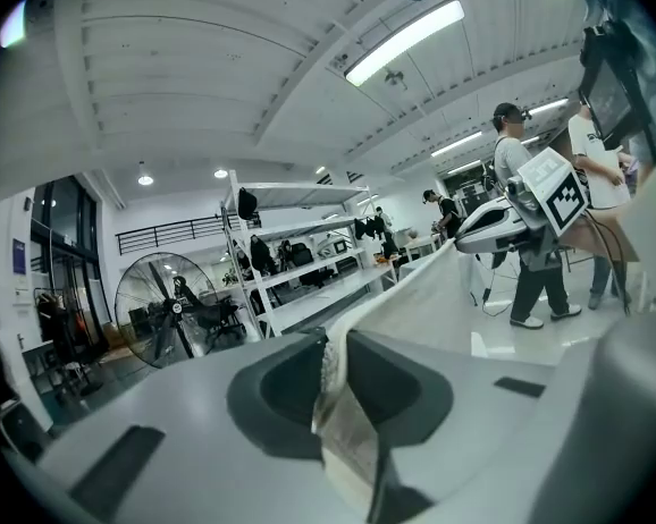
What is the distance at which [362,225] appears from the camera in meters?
2.09

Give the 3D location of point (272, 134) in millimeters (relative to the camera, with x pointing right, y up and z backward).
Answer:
(-781, 1757, -1959)

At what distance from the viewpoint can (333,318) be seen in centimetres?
236.8

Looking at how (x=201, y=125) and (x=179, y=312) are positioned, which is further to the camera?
(x=201, y=125)

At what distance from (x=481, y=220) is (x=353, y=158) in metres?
3.47

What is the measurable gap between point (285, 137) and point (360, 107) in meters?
1.17

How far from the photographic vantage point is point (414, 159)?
388.4cm

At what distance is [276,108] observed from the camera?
4.642ft

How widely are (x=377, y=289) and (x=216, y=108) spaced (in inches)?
135.11

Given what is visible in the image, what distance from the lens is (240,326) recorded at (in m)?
2.49

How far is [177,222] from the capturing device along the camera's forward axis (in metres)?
5.08

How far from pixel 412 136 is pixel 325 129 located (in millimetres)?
2043

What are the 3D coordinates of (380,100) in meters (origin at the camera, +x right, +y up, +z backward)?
(0.714, 2.213, -1.712)

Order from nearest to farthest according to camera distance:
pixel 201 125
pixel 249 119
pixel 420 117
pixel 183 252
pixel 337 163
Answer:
pixel 201 125
pixel 249 119
pixel 420 117
pixel 337 163
pixel 183 252

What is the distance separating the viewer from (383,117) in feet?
6.91

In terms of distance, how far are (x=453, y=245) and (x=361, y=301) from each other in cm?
262.6

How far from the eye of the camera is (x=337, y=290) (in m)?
1.98

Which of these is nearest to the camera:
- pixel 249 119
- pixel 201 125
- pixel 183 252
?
pixel 201 125

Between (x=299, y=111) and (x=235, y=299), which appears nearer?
(x=299, y=111)

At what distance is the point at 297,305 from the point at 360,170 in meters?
3.24

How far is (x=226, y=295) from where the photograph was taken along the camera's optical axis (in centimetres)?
226.8

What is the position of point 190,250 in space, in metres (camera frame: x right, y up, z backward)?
(-5.103, 0.363, -5.392)

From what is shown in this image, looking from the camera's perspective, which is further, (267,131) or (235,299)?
(235,299)
